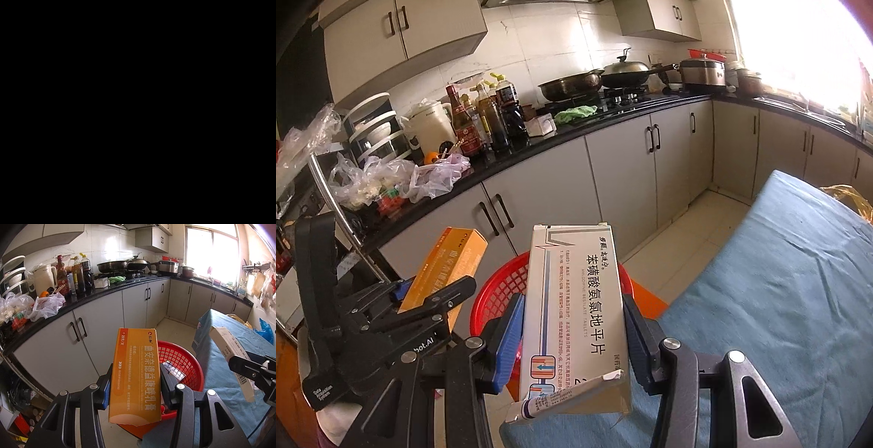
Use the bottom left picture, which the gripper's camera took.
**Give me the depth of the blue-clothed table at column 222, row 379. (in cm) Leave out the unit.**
18.3

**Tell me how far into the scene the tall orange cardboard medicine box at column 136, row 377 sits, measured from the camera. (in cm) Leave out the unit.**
9.0

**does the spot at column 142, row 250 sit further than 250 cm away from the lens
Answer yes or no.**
No

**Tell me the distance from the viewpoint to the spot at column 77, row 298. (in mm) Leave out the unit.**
466

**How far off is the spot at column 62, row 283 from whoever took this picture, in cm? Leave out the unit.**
44.0

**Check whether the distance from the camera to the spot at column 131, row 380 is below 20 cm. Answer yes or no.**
Yes

